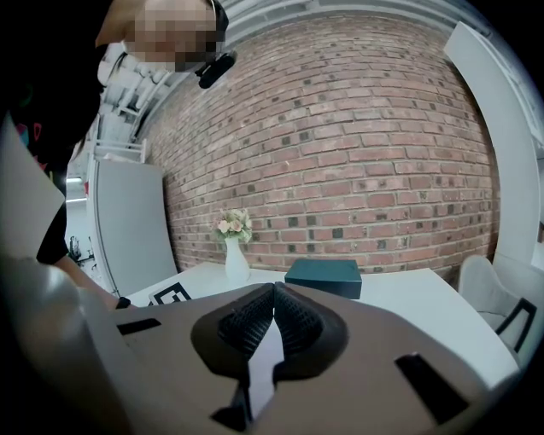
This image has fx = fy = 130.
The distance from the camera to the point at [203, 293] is 46.1 centimeters.
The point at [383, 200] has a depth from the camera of 40.5 centimeters.
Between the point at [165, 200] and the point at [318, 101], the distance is 134.9 centimeters.
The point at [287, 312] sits 8.3 centimeters from the camera.
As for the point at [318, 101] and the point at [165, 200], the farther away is the point at [165, 200].
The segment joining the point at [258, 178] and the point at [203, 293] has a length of 56.8 centimeters.
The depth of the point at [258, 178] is 59.4 centimeters.
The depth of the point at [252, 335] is 7.3 centimeters.
